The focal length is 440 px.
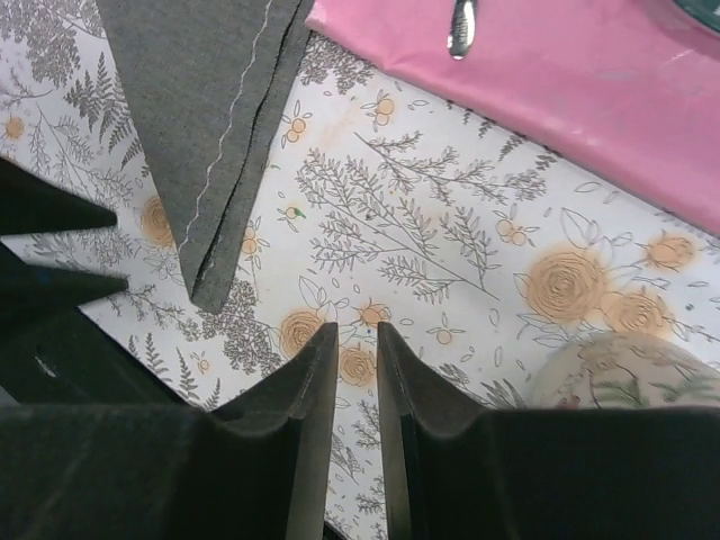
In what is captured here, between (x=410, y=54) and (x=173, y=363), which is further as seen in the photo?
(x=173, y=363)

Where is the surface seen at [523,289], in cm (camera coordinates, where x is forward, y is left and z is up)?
(26.3, -9.7, -0.9)

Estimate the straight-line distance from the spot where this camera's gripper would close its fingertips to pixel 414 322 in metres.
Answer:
0.14

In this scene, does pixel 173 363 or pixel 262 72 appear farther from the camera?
pixel 173 363

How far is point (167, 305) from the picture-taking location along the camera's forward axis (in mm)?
349

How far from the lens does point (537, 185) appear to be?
0.26m

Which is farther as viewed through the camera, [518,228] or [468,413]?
[518,228]

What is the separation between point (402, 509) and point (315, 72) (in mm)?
283

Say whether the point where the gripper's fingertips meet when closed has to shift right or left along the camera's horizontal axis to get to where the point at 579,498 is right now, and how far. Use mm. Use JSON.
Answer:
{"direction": "right", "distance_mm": 17}

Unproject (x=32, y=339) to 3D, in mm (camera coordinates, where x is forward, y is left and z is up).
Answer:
(405, 305, -60)

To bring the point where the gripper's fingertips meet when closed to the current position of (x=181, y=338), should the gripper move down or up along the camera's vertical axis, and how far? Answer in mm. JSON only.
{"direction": "down", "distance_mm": 31}

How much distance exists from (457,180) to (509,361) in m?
0.12

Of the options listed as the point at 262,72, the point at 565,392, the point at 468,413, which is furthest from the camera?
the point at 262,72

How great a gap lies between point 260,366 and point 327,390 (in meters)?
0.23

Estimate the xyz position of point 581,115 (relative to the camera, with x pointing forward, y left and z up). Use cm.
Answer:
(23.6, -11.9, 8.6)

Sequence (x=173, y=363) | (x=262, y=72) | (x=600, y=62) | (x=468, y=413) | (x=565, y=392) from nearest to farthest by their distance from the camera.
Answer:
(x=468, y=413) → (x=565, y=392) → (x=600, y=62) → (x=262, y=72) → (x=173, y=363)

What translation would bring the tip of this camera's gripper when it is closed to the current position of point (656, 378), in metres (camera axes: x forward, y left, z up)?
(0.022, -0.117, -0.021)

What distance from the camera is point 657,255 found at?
239 mm

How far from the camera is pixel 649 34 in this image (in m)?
0.23

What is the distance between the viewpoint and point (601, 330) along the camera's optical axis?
0.25m

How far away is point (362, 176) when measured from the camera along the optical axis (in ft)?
0.94

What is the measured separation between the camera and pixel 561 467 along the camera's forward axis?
0.104 feet

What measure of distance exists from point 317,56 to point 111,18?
7.00 inches

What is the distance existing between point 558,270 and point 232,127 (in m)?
0.23

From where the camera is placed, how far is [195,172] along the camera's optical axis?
319 millimetres

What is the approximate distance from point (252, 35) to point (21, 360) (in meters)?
0.36

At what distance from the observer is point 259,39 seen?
29.6cm
